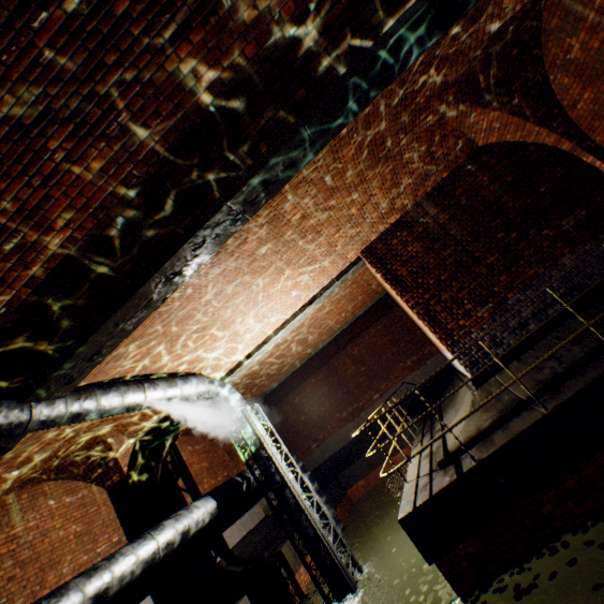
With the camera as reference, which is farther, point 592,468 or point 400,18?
point 592,468

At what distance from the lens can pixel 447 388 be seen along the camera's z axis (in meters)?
12.9

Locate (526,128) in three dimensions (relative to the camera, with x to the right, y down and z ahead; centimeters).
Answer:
(474, -366, 701)

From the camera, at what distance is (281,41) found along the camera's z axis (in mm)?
3205

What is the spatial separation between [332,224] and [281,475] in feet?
19.3

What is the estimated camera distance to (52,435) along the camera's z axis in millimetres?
6805

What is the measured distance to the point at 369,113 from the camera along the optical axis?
4708 millimetres

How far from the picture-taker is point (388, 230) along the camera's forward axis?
8.27 metres

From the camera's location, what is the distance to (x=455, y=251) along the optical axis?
25.1 feet

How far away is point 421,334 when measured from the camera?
56.1 ft

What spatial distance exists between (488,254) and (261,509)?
12.5 meters

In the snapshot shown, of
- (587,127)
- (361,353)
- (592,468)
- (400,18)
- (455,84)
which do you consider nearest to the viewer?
(400,18)

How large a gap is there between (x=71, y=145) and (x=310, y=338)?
34.9 ft

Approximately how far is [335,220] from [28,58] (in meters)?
5.32

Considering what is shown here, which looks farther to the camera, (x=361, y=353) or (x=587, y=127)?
(x=361, y=353)

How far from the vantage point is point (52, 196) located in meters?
3.22

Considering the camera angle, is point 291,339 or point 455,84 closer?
point 455,84

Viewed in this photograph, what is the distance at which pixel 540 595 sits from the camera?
4.62 m

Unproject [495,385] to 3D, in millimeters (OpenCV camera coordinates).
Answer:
(3828, 1651, 6728)

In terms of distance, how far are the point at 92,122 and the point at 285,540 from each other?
11489mm

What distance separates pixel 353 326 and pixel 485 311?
970 cm

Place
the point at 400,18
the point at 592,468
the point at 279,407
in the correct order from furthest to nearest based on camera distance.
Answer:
the point at 279,407 → the point at 592,468 → the point at 400,18

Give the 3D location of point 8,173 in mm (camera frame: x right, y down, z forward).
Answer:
(-2445, -1075, 2900)
